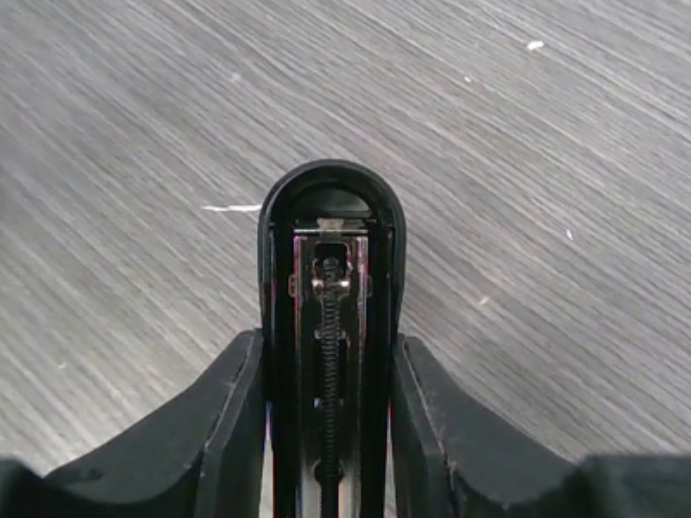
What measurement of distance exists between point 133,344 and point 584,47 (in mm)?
190

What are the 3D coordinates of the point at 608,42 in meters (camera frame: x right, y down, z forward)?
(0.095, -0.078, 0.246)

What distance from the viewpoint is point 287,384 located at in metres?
0.11

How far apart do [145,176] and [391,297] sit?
0.502ft

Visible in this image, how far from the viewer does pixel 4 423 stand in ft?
0.73

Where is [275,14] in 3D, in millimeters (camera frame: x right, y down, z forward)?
(-28, -97, 270)

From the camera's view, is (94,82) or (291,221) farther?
(94,82)

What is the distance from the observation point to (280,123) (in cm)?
25.1

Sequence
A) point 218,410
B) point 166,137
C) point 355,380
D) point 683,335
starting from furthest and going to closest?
point 166,137 > point 683,335 > point 355,380 > point 218,410

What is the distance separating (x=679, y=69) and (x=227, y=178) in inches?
6.46

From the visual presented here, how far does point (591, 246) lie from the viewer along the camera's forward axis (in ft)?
0.72

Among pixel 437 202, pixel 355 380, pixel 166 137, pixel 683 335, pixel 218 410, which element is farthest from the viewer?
pixel 166 137

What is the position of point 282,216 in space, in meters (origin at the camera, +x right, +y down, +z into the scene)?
(-0.012, -0.008, 0.125)

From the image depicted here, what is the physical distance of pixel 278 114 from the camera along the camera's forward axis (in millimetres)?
252

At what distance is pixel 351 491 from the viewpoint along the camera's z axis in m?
0.13

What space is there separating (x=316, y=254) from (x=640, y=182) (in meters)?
0.15

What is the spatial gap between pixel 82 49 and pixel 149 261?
0.339 feet

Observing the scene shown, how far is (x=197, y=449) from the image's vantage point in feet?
0.27

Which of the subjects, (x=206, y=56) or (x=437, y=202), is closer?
(x=437, y=202)

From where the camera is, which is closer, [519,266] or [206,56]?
[519,266]

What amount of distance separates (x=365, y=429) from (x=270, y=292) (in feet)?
0.10

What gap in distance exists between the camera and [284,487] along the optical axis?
0.304 ft

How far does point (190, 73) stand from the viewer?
26.5 cm
